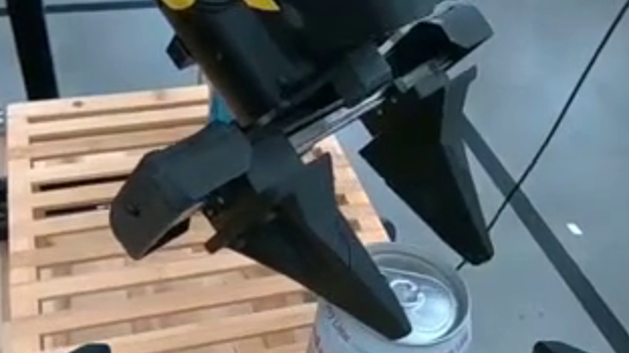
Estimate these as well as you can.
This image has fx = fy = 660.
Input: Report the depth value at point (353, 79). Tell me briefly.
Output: Maybe 24.5 cm.
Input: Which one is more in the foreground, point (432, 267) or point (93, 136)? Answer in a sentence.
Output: That's point (432, 267).
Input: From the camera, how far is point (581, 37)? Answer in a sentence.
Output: Point (581, 37) sits about 288.8 cm away.
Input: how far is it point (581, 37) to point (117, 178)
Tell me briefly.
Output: Just about 277.3 cm.
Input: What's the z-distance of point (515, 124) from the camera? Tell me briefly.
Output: 237.1 cm, roughly.
